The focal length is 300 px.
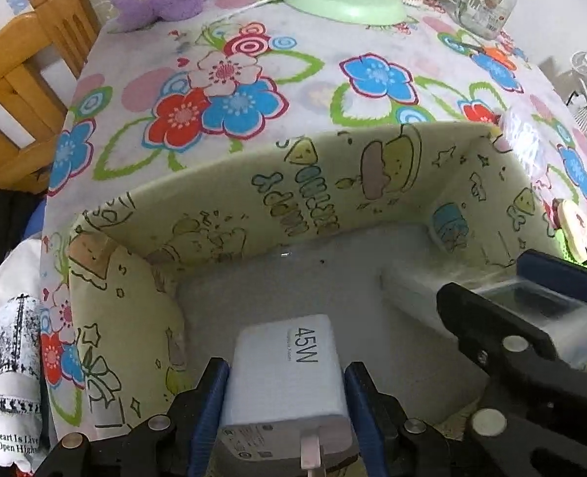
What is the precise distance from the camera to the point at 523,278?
95mm

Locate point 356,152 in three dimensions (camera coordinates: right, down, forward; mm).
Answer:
(24, -34, 112)

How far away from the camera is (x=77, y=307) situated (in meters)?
0.08

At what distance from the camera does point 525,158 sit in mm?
226

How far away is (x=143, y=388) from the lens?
9.2 cm

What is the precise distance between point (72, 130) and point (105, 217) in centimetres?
23.3

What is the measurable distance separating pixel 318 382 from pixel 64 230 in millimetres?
224

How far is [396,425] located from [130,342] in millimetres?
98

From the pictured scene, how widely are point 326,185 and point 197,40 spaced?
0.28 m

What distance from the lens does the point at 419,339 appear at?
167mm

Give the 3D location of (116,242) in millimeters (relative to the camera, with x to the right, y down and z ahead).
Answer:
(-68, -1, 103)

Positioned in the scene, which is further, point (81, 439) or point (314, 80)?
point (314, 80)

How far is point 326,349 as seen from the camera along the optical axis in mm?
108

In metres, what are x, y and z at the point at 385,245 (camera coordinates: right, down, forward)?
(0.058, 0.003, 0.187)

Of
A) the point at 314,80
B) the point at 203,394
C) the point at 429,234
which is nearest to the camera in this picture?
the point at 203,394

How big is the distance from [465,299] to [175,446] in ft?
0.33

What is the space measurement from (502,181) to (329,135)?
90mm

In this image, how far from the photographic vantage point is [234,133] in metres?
0.23

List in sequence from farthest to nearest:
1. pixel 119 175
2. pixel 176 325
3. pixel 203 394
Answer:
pixel 119 175 > pixel 176 325 > pixel 203 394

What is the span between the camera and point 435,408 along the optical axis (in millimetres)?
150

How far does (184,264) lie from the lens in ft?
0.49

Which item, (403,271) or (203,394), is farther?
(403,271)

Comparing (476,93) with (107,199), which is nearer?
(107,199)
